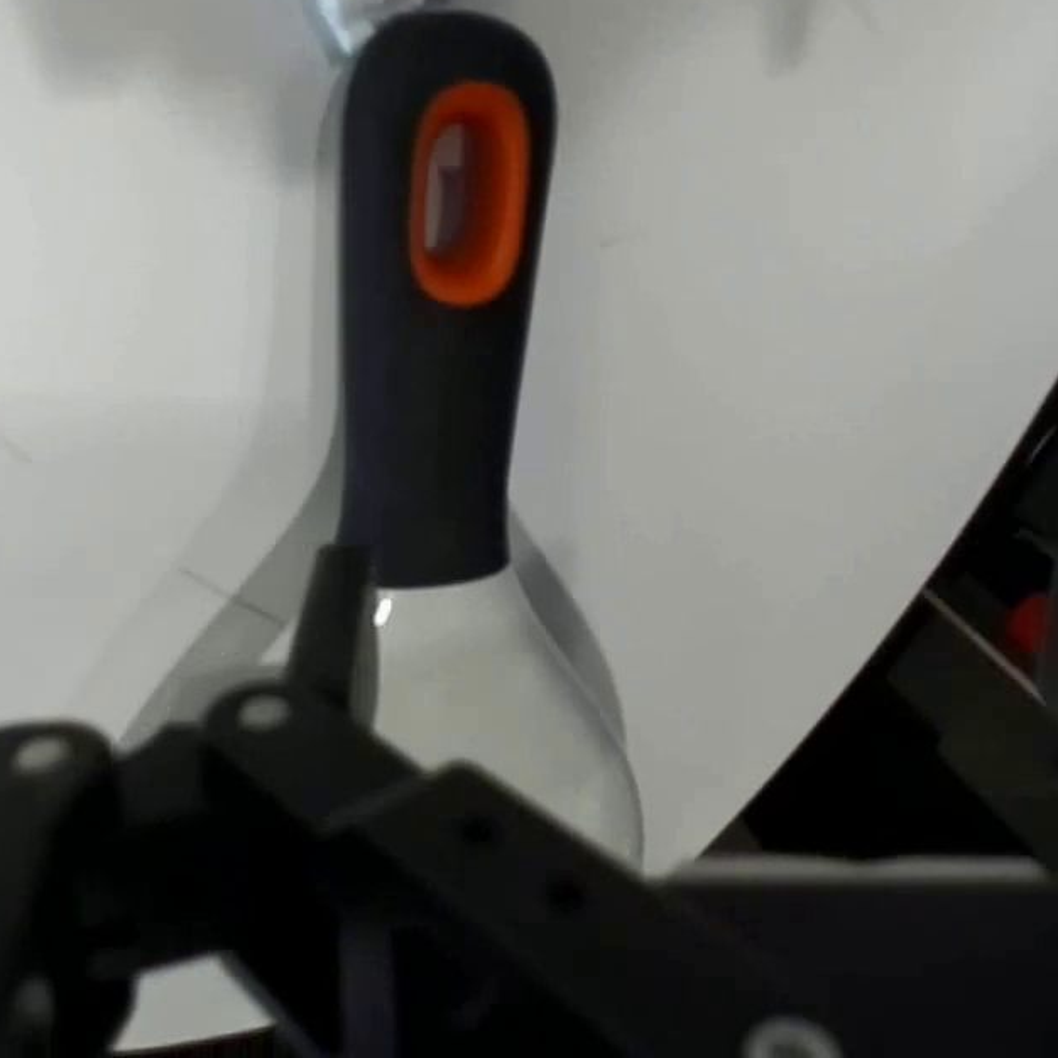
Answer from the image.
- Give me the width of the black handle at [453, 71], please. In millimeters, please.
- 32 mm
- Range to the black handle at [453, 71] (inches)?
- 7.6 in
